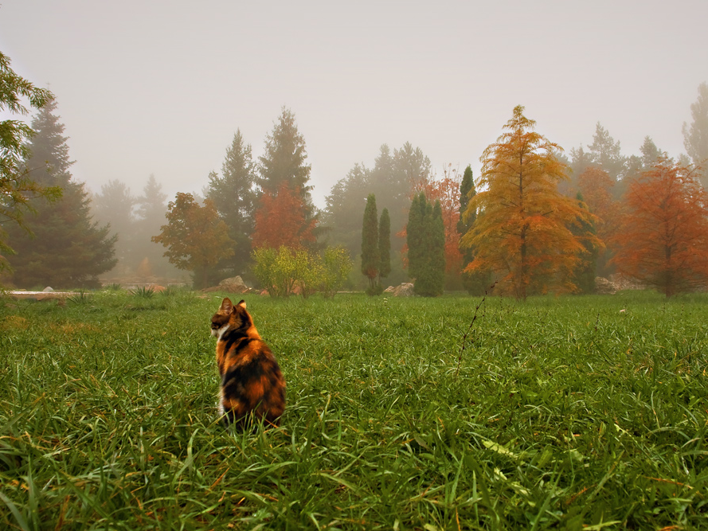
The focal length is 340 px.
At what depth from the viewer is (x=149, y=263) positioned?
2338 inches

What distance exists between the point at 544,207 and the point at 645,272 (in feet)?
26.4

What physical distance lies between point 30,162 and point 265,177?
22.3 metres

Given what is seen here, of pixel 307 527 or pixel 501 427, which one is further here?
pixel 501 427

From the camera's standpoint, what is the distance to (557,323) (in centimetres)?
581

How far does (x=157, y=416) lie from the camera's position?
2.20m

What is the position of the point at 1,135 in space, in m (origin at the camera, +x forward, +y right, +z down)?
(7.41, -7.18, -2.65)

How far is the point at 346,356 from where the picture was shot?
160 inches

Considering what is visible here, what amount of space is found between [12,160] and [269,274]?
8825 mm

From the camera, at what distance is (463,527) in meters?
1.36

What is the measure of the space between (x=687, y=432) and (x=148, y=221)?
8474cm

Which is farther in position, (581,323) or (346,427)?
(581,323)

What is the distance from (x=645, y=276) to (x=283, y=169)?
110 feet

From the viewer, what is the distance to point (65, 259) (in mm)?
28615

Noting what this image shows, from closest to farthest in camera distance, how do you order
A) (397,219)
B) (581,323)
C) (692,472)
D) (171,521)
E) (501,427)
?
(171,521), (692,472), (501,427), (581,323), (397,219)

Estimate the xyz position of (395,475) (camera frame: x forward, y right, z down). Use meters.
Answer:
(1.62, 0.20, 0.99)

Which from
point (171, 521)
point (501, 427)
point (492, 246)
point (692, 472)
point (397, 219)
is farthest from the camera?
point (397, 219)

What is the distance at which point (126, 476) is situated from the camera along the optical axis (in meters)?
1.57

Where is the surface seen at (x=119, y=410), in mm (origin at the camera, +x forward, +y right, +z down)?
(2394, -1568, 971)

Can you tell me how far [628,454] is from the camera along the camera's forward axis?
1.75 metres

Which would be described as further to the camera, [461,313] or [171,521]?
[461,313]

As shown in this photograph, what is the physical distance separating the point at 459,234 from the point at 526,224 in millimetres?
12763

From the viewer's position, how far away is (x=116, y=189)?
74.7 metres
